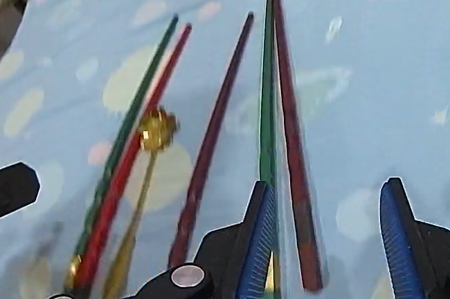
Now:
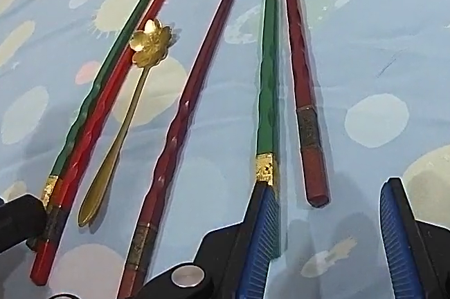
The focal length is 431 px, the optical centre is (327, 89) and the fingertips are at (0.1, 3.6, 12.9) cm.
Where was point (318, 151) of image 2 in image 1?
[313, 242]
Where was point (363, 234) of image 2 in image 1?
out of view
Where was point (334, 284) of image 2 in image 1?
out of view
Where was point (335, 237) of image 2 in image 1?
out of view
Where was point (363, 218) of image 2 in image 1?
out of view
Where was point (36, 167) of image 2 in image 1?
[57, 245]
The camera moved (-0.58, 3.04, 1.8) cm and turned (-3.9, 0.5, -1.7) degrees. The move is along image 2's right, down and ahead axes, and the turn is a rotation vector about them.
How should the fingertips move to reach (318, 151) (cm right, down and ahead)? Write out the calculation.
Match in image 1: (313, 242)
Lens distortion: too large to triangulate
Depth ≈ 15.8 cm
Right of the camera = (x - centre x) * depth / focal length = (318 - 327) * 15.8 / 431 = -0.3 cm
Down from the camera = (y - centre y) * depth / focal length = (151 - 89) * 15.8 / 431 = 2.3 cm
From the fingertips = (right, down, depth) - fingertips = (-0.3, 2.3, 15.8) - (0.1, 3.6, 12.9) = (-0.4, -1.3, 2.9) cm
Between the fingers? no
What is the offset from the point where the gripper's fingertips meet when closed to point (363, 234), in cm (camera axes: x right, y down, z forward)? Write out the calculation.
Match in image 1: out of view, so can't triangulate
Depth ≈ 13.6 cm
Right of the camera ≈ 1.2 cm
Down from the camera ≈ 4.8 cm
From the fingertips = (right, down, depth) - fingertips = (1.2, 4.8, 13.6) - (0.1, 3.6, 12.9) = (1.1, 1.2, 0.7) cm
Between the fingers? maybe
